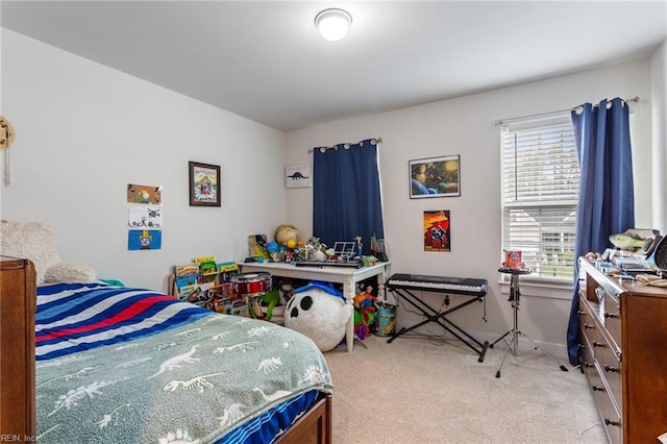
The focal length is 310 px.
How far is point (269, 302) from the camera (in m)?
3.336
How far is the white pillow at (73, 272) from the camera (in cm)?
195.2
